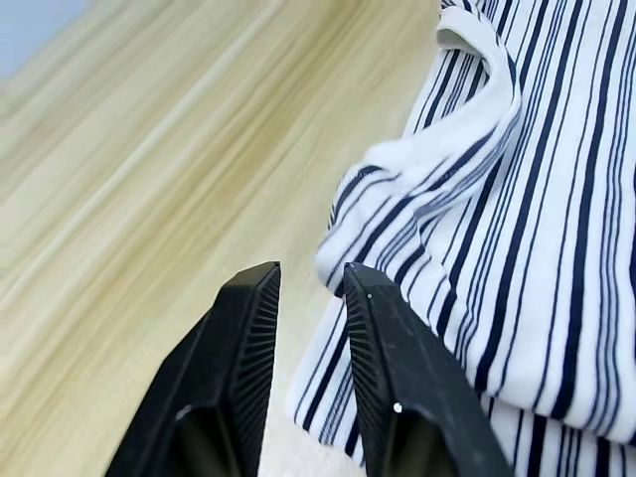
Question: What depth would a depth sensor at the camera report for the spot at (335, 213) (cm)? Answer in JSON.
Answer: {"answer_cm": 15.9}

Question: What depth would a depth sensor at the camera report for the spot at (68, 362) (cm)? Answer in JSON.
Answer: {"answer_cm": 18.2}

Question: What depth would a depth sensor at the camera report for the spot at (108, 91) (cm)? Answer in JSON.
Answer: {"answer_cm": 33.2}

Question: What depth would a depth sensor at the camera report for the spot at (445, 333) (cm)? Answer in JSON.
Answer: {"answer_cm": 12.3}

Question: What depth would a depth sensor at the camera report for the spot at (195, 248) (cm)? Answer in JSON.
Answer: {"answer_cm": 19.0}

